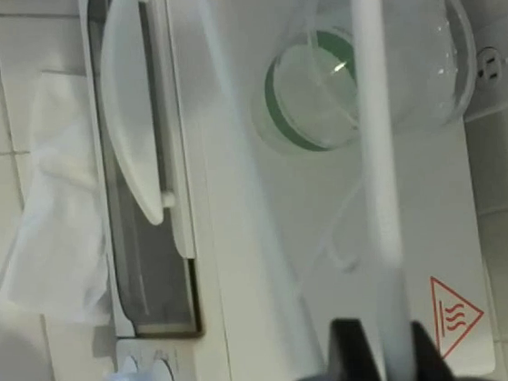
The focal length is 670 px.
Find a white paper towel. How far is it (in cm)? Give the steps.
Position in the image: (52, 282)
Edges: (45, 73), (54, 318)
Size in the image = √((54 − 45)² + (318 − 73)²) = 245 px
Actual size ≈ 19.8 cm
Depth = focal length × actual size ÷ size in the image = 670 × 19.8 ÷ 245 = 54.1 cm
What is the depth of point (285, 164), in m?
0.397
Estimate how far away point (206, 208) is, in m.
0.375
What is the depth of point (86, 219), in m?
0.533
